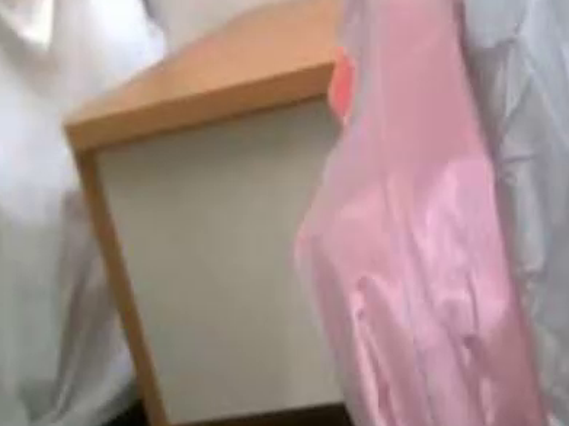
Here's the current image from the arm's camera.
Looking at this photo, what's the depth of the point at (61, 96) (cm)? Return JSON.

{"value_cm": 56.6}

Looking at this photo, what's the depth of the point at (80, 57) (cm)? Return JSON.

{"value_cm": 61.0}

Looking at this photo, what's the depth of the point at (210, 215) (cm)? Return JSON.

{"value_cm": 42.7}

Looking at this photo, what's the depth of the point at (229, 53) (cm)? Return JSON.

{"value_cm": 50.3}

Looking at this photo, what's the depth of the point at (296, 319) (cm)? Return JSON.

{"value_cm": 43.1}

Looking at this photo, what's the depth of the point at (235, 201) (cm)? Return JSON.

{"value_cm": 41.9}

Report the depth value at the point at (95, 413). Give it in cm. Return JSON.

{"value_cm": 50.9}

